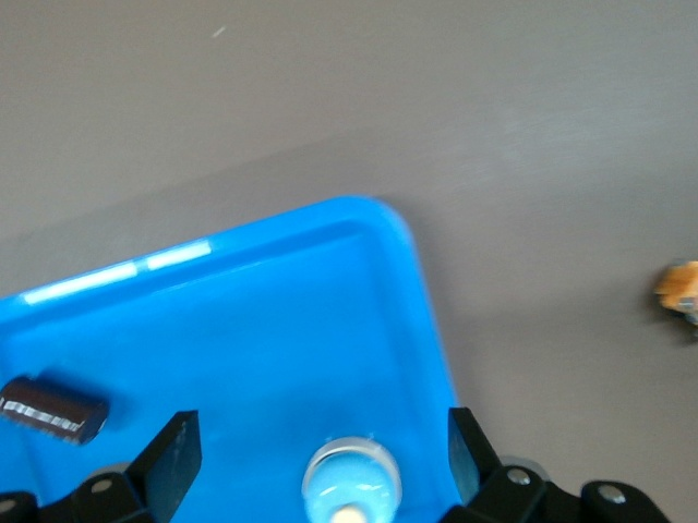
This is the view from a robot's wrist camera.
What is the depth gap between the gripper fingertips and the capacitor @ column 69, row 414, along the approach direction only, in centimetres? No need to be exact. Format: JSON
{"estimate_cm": 11}
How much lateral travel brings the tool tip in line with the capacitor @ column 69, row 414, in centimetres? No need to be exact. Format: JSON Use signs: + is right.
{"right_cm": -18}
